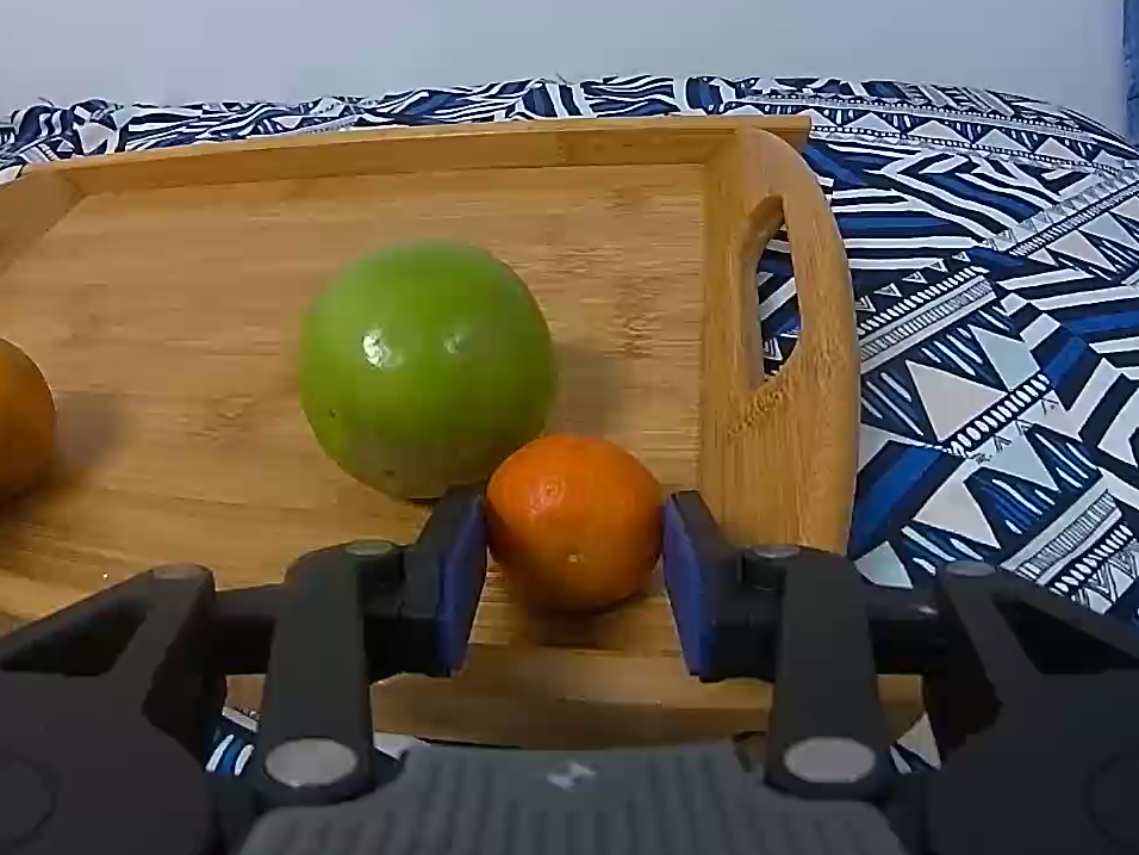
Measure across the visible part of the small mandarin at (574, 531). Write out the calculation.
Actual size: about 3.2 cm
Edge pixels: (574, 434), (574, 618)
Size in the image = 618 - 434 = 184 px
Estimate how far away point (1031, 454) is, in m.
0.217
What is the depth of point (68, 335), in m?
0.286
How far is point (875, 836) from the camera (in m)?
0.048
